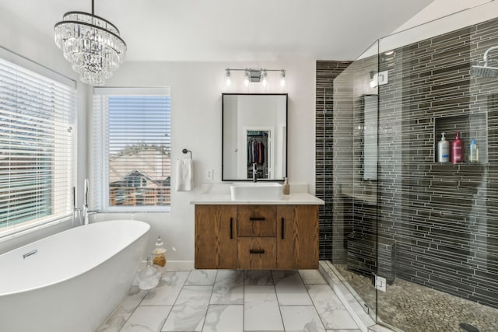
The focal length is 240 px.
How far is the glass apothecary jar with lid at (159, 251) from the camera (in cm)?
255.3
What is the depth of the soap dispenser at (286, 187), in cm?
260.2
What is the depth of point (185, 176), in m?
2.646
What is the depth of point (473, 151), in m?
1.731
